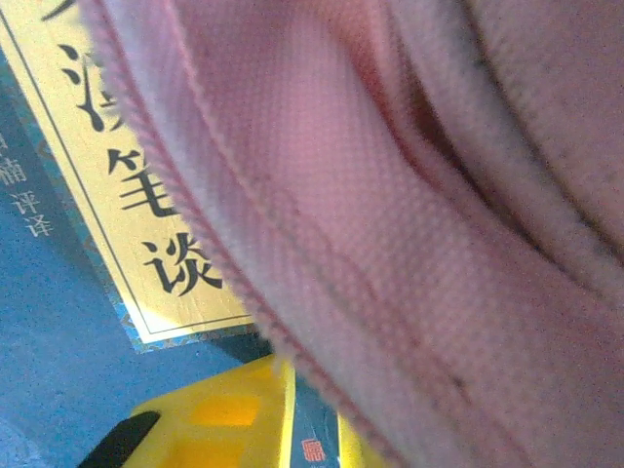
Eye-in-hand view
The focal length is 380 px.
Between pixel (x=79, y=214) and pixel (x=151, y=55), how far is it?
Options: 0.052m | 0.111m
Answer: 0.052m
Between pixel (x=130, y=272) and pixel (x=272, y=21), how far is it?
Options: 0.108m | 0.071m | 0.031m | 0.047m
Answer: 0.071m
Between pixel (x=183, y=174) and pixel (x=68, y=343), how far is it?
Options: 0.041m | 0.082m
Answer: 0.082m
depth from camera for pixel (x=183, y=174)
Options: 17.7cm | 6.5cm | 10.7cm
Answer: 6.5cm
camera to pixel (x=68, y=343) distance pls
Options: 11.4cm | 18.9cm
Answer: 11.4cm
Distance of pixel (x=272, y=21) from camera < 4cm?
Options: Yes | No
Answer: No
